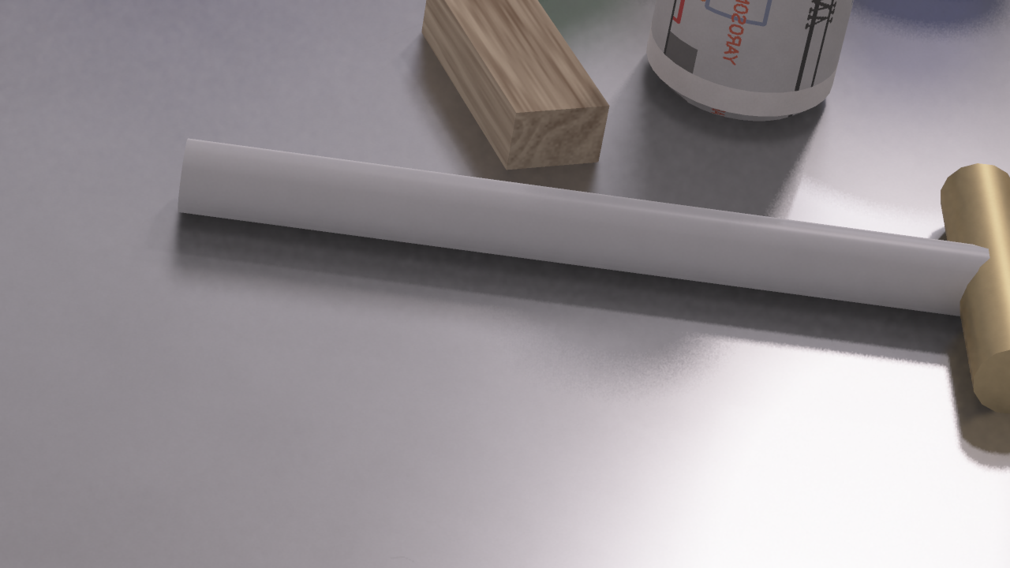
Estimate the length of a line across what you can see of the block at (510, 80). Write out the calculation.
Real span ~ 4.3 cm
Endpoints: (468, 107), (568, 46)
Span in the image = sqrt((568 - 468)**2 + (107 - 46)**2) = 117 px
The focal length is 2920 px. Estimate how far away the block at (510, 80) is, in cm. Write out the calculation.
Distance from the camera = focal length * real span / span in the image = 2920 * 4.3 / 117 = 107.3 cm
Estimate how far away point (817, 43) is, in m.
1.069
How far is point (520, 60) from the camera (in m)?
1.051
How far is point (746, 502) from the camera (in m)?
0.904
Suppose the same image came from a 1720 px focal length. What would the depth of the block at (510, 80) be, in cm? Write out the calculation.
Distance from the camera = focal length * real span / span in the image = 1720 * 4.3 / 117 = 63.2 cm
